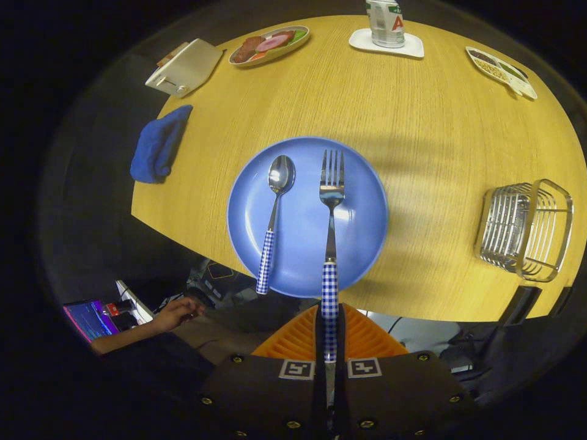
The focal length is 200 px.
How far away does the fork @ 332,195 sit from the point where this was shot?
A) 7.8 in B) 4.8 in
A)
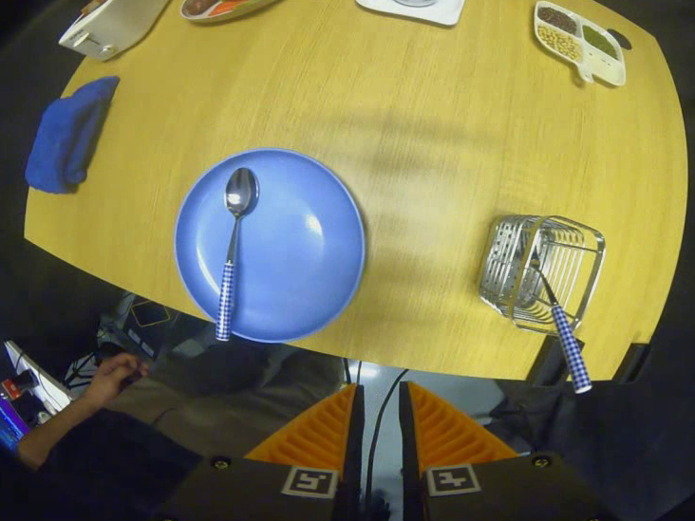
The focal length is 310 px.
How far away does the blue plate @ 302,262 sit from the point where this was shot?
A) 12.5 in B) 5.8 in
A)
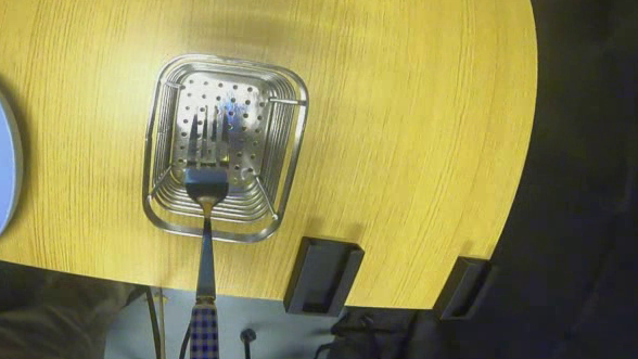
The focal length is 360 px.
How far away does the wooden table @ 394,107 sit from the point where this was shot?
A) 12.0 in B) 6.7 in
A)
